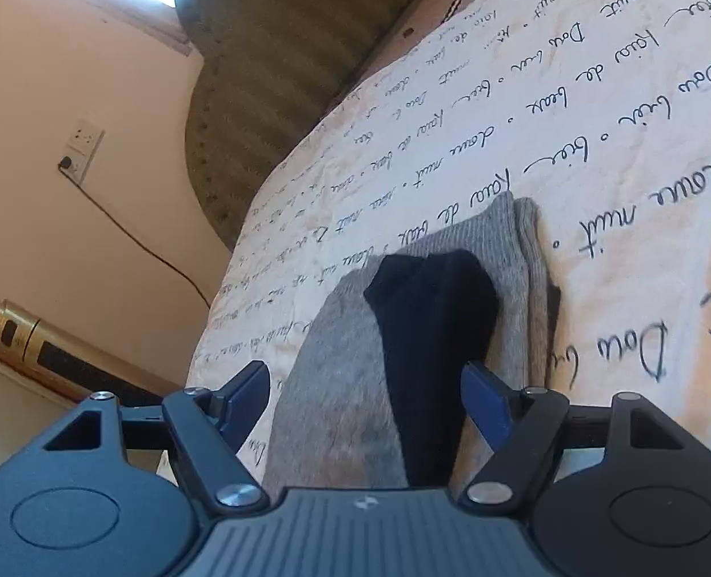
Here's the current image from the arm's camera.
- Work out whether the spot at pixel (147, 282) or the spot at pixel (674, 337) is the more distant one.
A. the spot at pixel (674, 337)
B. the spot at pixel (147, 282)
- B
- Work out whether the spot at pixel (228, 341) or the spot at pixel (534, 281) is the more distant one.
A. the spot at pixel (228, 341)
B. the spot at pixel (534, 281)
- A
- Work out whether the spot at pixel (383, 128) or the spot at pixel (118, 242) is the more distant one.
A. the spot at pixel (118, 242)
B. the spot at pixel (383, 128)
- A
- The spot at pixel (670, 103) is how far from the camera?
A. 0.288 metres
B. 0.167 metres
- B
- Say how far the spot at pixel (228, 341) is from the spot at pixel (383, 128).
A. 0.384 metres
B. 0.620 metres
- A
